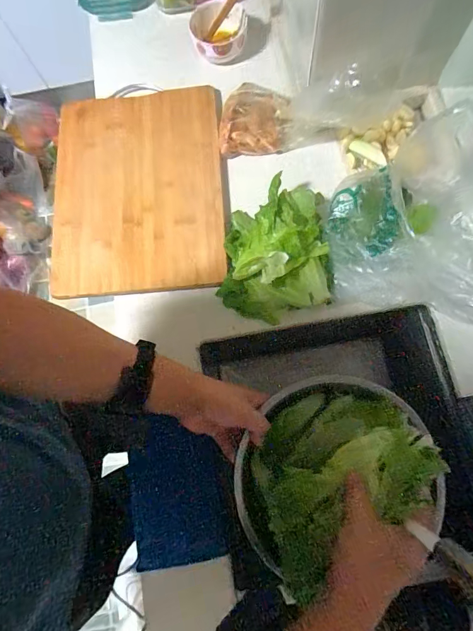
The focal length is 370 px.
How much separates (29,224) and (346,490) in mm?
1555

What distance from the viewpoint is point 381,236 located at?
1.597 ft

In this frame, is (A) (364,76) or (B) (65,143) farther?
(B) (65,143)

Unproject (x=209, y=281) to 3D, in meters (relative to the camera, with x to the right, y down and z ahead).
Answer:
(-0.043, -0.055, 0.601)

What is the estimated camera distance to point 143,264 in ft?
2.02

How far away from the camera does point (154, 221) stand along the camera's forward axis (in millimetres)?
627

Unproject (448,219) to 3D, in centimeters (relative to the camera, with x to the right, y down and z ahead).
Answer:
(29.9, -13.4, 52.2)

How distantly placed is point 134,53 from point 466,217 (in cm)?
81.2

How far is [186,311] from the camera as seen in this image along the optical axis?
0.60 m

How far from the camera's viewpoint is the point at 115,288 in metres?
0.61

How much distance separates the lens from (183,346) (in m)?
0.60

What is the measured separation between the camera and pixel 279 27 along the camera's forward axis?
70.1 centimetres

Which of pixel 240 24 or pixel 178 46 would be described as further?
pixel 178 46

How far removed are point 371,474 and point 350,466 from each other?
2.4cm

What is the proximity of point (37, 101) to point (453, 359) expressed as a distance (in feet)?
5.92

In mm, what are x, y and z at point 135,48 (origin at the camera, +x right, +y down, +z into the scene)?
(-233, -614, 852)

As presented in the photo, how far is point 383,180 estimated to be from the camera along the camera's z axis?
503mm

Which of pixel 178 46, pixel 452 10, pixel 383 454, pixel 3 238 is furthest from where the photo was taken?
pixel 3 238

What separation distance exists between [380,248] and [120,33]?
784 millimetres

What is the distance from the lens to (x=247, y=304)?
23.43 inches

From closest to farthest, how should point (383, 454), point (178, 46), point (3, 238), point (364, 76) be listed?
point (383, 454), point (364, 76), point (178, 46), point (3, 238)

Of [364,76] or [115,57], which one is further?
[115,57]

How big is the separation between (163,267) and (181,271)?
31 mm
